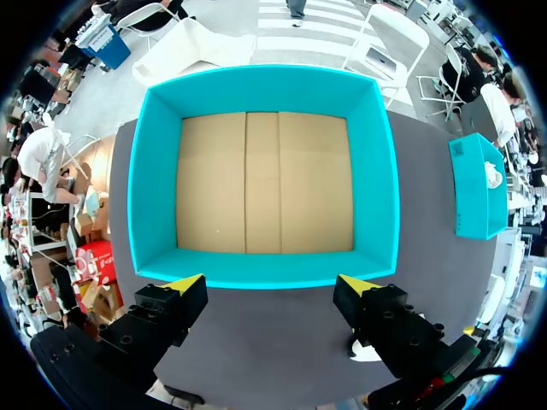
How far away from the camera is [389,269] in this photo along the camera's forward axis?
0.199 meters

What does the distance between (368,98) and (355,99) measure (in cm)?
4.0

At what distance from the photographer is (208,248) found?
1.087 feet

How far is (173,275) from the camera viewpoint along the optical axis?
0.204 m

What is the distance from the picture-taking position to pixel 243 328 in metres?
0.338

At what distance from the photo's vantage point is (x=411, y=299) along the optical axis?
13.47 inches

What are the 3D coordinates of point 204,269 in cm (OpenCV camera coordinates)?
(-9.6, 8.7, 23.7)

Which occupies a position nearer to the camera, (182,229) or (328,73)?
(328,73)

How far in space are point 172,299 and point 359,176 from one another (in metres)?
0.331

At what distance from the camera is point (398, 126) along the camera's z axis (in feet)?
1.117

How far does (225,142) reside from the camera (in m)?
0.329

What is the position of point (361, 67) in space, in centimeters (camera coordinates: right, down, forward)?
(27.2, -43.2, 37.4)

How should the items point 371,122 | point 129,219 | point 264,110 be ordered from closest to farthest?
point 129,219 < point 371,122 < point 264,110

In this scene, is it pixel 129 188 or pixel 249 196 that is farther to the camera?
pixel 249 196

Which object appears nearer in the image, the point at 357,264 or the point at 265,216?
the point at 357,264

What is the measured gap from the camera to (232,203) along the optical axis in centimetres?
33.1

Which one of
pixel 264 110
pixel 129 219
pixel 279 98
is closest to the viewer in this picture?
pixel 129 219

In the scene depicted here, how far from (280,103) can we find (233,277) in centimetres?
30.5

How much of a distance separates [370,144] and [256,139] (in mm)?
209

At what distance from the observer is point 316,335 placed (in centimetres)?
34.0

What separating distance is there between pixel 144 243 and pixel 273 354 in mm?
382

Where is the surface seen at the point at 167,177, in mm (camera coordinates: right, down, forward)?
(-197, -61, 299)

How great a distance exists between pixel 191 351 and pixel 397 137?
2.518 feet
